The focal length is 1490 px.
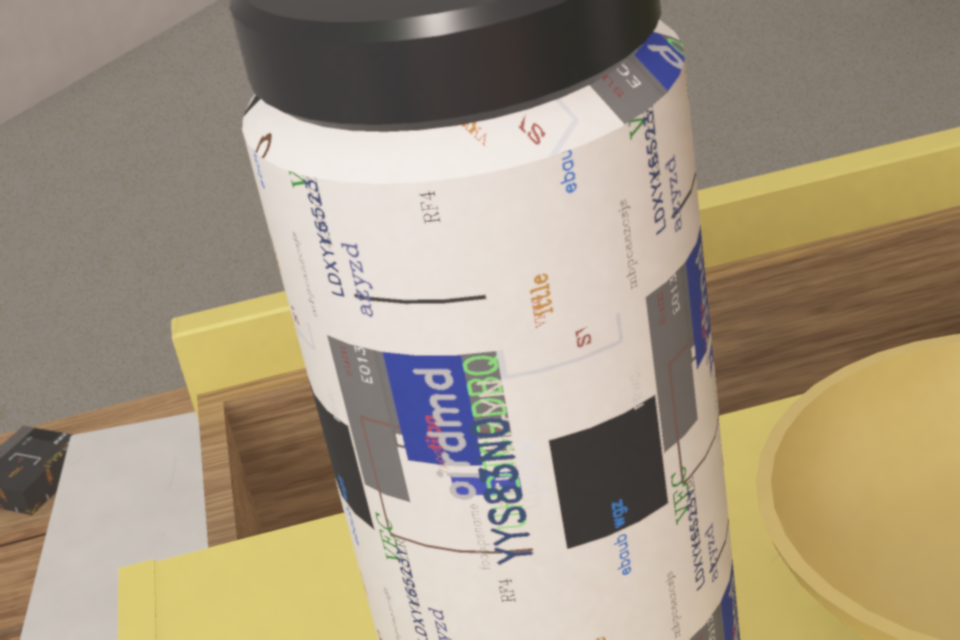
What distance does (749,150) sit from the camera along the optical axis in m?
2.84

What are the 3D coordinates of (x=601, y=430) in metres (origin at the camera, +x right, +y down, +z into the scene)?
(0.017, 0.016, 0.211)

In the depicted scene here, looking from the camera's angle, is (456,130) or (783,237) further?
(783,237)

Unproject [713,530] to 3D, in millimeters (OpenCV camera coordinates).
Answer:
(38, 34, 239)

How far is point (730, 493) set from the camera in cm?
33.5

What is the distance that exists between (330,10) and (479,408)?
2.27 inches

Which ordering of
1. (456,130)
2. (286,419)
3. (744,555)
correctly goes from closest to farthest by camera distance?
(456,130) → (744,555) → (286,419)

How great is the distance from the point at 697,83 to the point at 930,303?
2711 mm

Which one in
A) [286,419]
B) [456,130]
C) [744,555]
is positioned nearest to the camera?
[456,130]

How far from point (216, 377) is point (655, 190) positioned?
29.0cm

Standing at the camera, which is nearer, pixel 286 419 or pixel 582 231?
pixel 582 231

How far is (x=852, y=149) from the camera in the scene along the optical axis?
277.7 cm

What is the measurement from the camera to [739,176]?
275.8 cm

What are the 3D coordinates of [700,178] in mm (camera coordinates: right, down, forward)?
(412, -264, 2777)

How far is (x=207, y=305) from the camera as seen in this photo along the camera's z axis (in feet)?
8.75

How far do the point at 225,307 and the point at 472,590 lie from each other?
0.853ft

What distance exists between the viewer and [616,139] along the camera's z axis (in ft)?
0.63

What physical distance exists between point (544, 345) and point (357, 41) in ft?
0.16

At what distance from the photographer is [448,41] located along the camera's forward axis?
181mm

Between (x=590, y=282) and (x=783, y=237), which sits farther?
(x=783, y=237)

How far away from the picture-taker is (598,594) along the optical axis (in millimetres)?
225

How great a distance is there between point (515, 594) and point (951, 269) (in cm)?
31.8

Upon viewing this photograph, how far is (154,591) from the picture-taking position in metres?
0.34
